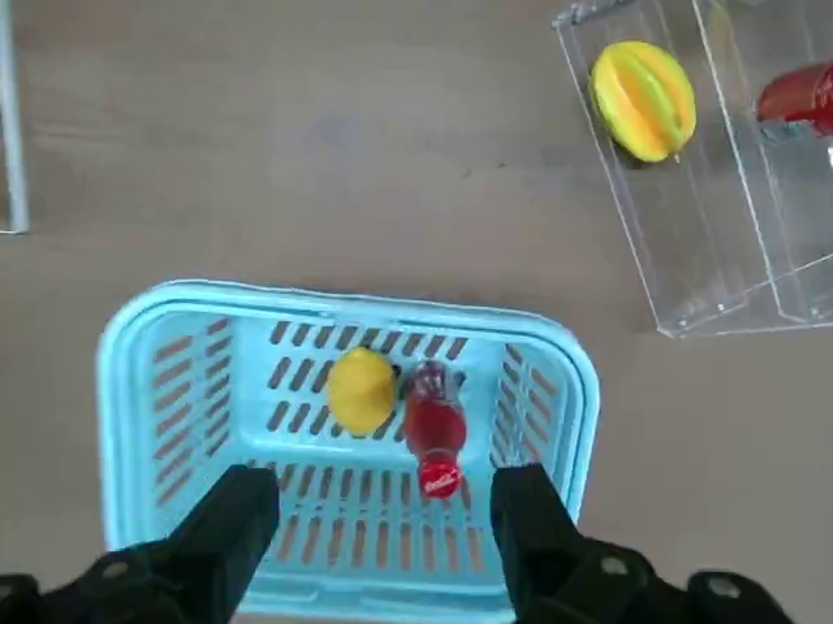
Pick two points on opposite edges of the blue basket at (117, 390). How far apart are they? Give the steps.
True span ~ 32.2 cm
Edge pixels: (99, 434), (586, 482)
Span in the image = sqrt((586 - 99)**2 + (482 - 434)**2) = 489 px
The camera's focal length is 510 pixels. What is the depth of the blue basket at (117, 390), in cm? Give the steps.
Depth = focal length * true span / span in the image = 510 * 32.2 / 489 = 33.6 cm
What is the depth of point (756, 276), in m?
0.494
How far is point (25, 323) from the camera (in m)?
0.490
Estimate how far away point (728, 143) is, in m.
0.466
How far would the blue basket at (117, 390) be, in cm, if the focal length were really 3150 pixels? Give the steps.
Depth = focal length * true span / span in the image = 3150 * 32.2 / 489 = 207.4 cm
